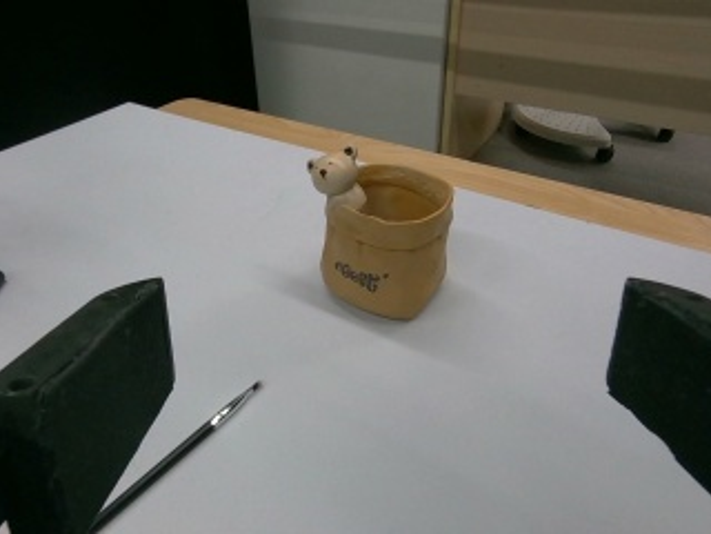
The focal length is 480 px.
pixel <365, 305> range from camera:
12.2 in
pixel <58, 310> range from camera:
13.0 in
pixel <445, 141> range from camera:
61.8 in
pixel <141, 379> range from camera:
3.0 in
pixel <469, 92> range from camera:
58.1 in
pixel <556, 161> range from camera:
70.6 in
